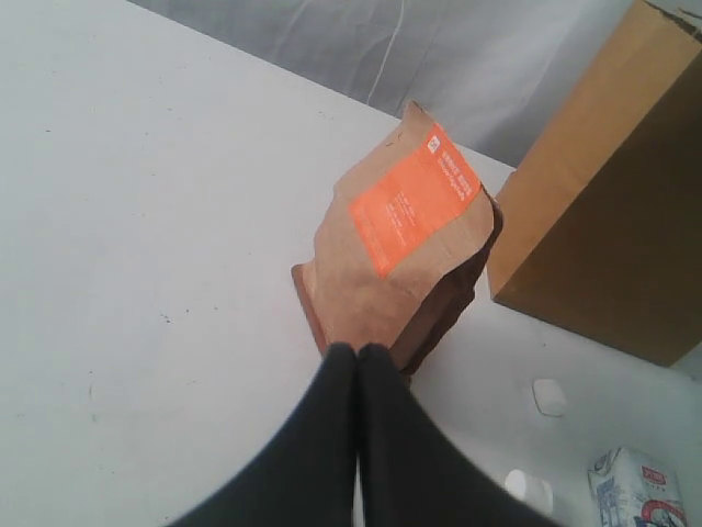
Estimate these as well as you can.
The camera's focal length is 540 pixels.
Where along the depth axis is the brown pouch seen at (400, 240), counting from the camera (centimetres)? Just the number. 33.8
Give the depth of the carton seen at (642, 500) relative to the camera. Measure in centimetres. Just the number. 37.1
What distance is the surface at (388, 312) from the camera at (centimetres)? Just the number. 34.1
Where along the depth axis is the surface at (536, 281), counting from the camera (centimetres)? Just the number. 50.4
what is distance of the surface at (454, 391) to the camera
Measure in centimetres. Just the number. 43.0
